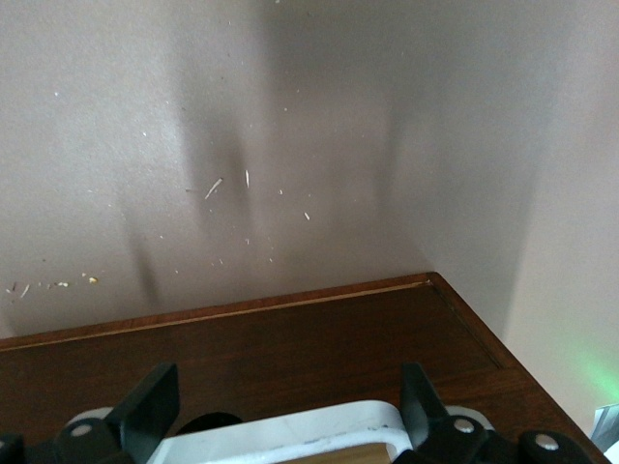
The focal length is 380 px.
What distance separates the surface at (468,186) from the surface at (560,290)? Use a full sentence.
The straight-line distance between the surface at (468,186) and the surface at (560,290) is 153 mm.
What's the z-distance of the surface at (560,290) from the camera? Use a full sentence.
The surface at (560,290) has a depth from the camera of 336 mm.
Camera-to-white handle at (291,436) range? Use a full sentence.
The white handle at (291,436) lies at roughly 134 mm from the camera.
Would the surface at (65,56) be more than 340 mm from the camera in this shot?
no
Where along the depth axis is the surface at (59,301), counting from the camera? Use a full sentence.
Relative to the camera, the surface at (59,301) sits at a depth of 251 mm.
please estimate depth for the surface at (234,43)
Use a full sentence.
Relative to the camera, the surface at (234,43) sits at a depth of 206 mm.
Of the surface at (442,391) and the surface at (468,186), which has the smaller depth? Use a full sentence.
Depth-wise, of the surface at (442,391) and the surface at (468,186), the nearer is the surface at (442,391).
